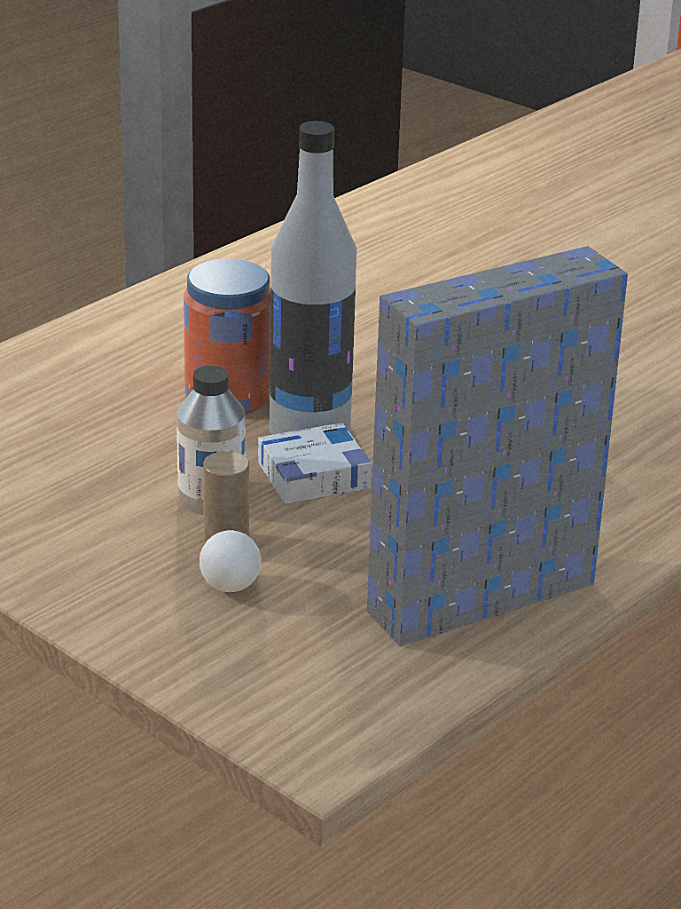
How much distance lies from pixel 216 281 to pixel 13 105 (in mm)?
3119

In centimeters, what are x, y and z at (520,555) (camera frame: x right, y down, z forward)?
(14.6, 8.1, 174.3)

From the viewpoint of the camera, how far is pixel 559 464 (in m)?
1.715

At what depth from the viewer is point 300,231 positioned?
187.6 centimetres

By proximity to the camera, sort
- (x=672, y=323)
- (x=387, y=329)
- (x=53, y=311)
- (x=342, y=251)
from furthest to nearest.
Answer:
(x=53, y=311) > (x=672, y=323) > (x=342, y=251) > (x=387, y=329)

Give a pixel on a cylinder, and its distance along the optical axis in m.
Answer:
(225, 494), 1.793 m

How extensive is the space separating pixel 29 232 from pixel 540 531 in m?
2.826

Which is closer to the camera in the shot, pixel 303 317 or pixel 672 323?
pixel 303 317

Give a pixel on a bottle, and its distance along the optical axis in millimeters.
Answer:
(206,431), 1835 millimeters

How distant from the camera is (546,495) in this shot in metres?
1.725

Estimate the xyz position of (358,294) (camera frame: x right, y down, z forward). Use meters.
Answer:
(0.019, -0.166, 2.240)

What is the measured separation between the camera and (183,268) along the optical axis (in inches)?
89.74

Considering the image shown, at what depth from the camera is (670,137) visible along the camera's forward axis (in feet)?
8.567

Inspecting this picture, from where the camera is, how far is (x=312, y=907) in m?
2.764

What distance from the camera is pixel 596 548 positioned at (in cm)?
178.4

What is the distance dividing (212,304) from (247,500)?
0.765 ft

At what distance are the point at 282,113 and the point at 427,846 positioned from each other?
3.628 ft

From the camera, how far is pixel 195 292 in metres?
1.968
